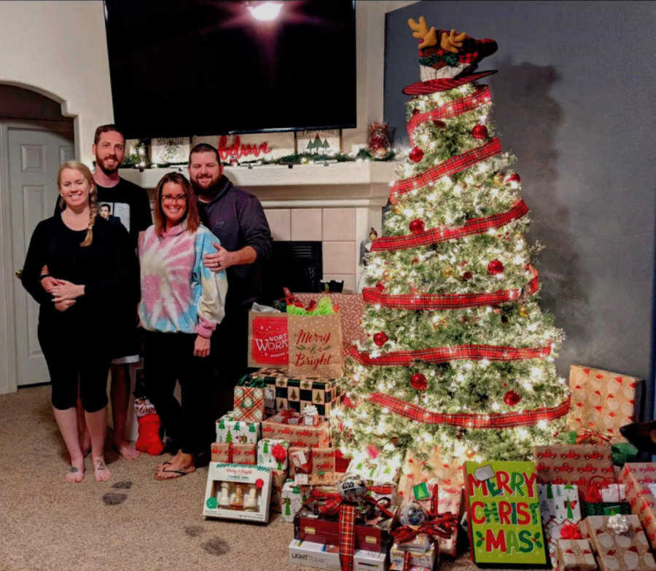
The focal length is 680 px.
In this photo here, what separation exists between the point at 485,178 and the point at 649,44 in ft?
3.67

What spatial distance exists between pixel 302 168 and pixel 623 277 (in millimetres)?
1883

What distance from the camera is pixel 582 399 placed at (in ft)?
11.1

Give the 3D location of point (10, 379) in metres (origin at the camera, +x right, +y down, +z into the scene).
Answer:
(-2.29, 0.68, 4.88)

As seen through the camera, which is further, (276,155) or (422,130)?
(276,155)

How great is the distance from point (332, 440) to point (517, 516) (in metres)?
0.91

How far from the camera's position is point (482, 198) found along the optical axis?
2.81m

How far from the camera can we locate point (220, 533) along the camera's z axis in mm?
2662

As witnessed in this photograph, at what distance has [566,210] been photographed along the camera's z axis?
139 inches

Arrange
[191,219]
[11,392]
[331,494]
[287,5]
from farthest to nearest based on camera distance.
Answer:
[11,392]
[287,5]
[191,219]
[331,494]

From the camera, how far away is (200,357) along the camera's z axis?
3.14m

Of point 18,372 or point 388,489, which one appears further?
point 18,372

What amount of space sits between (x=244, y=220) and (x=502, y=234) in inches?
53.4

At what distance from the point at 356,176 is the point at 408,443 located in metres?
1.71

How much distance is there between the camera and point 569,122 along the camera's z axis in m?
3.50

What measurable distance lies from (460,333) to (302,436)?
0.81 metres

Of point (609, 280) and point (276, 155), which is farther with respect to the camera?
point (276, 155)

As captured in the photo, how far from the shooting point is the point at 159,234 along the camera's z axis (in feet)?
10.3

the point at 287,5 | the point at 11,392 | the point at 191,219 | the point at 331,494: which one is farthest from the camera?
the point at 11,392

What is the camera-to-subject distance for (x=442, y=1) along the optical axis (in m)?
4.02

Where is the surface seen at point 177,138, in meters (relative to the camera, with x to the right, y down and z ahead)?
(-1.01, -0.99, 4.55)

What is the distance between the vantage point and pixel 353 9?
12.6 feet

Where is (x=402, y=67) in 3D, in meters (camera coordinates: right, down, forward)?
(0.47, -1.36, 4.22)
